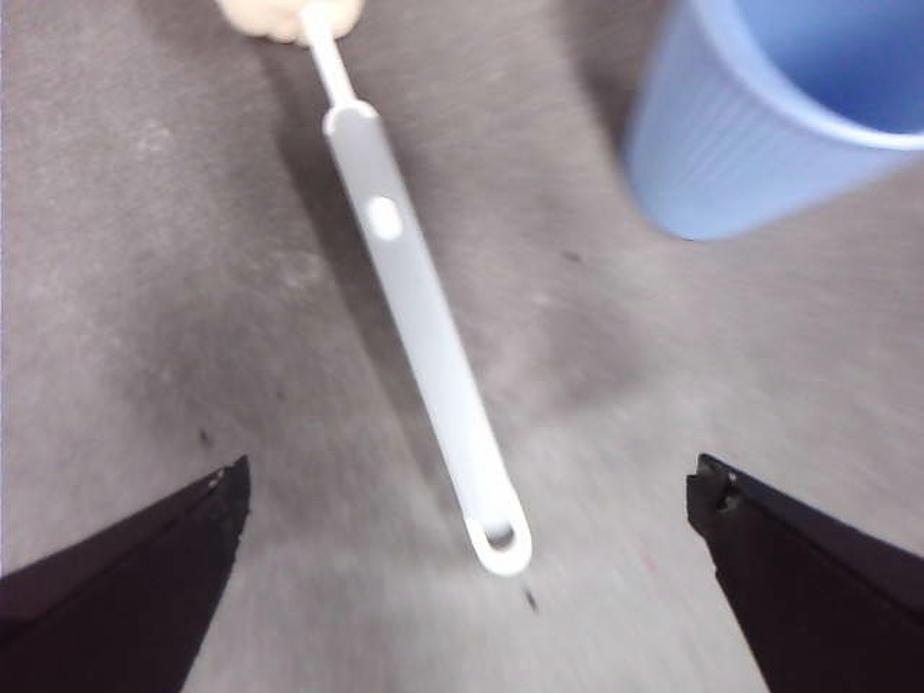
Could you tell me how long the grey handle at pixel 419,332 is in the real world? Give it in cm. 17.2 cm.
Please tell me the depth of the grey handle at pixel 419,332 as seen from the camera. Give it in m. 0.220 m.
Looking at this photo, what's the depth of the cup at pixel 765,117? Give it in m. 0.152 m.
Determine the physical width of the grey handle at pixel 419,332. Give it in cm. 1.8 cm.
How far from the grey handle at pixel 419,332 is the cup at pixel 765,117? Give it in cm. 11.9 cm.
